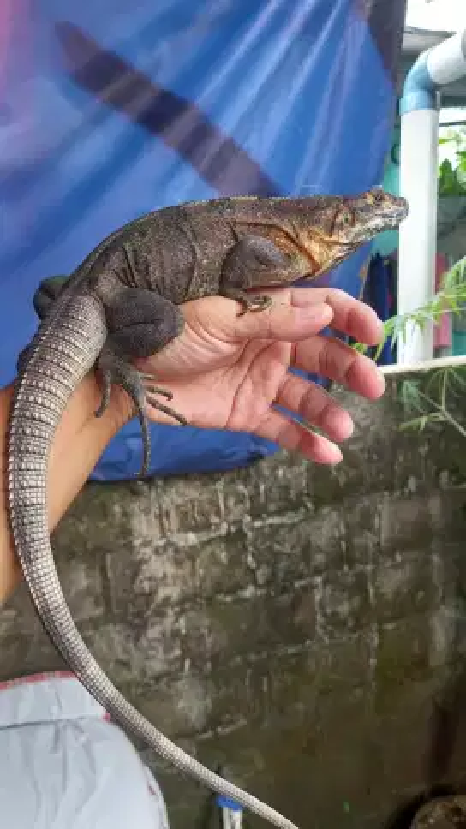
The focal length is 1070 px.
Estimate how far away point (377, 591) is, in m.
2.26
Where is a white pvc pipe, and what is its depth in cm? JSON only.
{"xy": [418, 226], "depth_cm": 213.1}
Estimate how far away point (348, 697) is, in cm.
230.1
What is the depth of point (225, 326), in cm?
136.8
